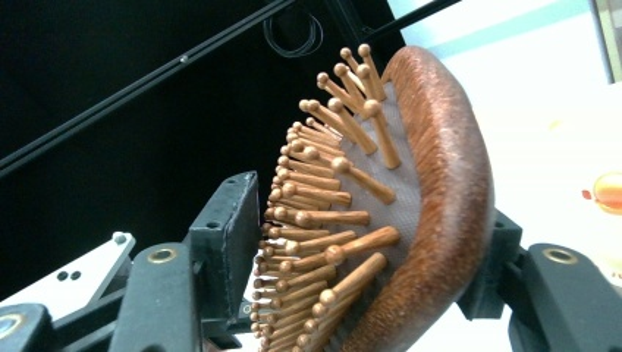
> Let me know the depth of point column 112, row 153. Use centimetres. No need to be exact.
108 cm.
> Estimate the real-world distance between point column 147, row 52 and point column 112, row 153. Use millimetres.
376 mm.
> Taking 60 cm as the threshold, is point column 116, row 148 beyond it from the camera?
Yes.
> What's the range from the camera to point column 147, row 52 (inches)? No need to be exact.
44 in.
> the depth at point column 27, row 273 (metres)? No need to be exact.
1.03 m.
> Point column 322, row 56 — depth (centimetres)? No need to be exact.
147 cm.
